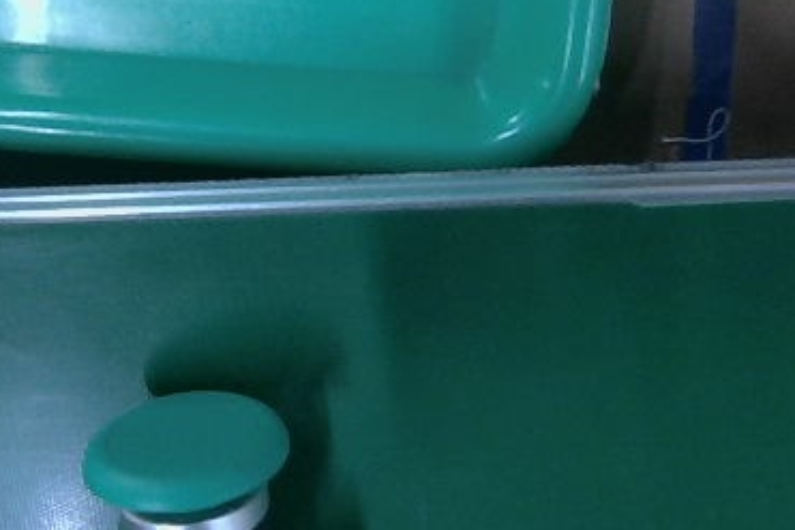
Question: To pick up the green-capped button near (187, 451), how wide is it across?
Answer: ~3.7 cm

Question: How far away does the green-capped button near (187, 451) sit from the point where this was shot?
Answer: ~18.4 cm

